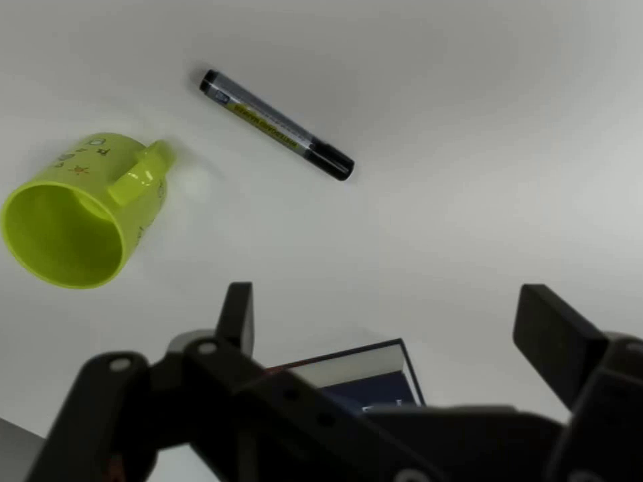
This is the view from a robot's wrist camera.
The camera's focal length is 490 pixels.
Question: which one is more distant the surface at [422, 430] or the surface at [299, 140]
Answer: The surface at [299, 140].

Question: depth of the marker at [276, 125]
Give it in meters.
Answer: The marker at [276, 125] sits about 0.356 metres away.

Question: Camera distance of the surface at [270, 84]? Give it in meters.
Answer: Close to 0.358 metres.

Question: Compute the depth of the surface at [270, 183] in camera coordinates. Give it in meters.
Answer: That's 0.399 metres.

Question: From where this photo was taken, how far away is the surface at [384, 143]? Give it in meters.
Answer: About 0.379 metres from the camera.

